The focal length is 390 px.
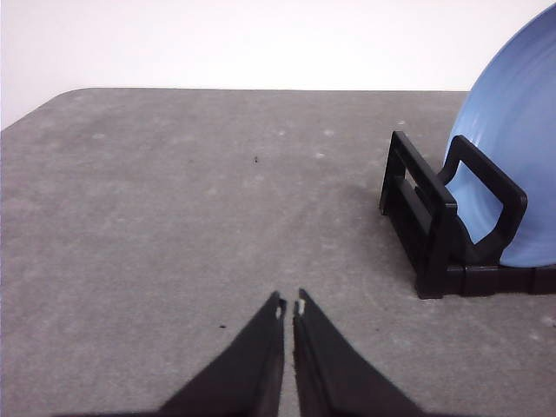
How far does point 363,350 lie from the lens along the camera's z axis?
24.4 centimetres

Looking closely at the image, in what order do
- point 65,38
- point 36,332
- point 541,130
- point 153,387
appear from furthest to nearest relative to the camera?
point 65,38 > point 541,130 > point 36,332 > point 153,387

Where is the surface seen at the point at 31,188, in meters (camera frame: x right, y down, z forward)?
(-0.266, -0.020, 0.409)

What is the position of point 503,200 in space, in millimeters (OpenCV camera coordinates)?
(144, -5, 266)

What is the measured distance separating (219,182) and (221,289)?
6.45 inches

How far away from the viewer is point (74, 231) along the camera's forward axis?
1.137ft

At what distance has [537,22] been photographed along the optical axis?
31.3 cm

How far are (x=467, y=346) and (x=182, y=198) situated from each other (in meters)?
0.28

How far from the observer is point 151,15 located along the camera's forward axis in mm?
648

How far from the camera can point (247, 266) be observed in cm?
30.9

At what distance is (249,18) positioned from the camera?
2.130 feet

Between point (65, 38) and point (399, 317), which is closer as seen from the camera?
point (399, 317)

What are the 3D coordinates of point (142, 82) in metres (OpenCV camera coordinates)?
(-0.259, -0.223, 0.704)

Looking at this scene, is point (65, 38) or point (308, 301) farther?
point (65, 38)

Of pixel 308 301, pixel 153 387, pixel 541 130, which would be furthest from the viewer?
pixel 541 130

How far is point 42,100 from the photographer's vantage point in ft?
2.37

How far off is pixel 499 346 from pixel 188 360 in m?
0.19

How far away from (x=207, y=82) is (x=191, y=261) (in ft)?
1.56

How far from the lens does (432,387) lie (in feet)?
0.73

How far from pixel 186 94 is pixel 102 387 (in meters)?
0.55

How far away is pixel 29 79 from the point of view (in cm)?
70.2

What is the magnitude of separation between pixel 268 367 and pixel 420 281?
226 millimetres

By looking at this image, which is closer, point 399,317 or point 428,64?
point 399,317
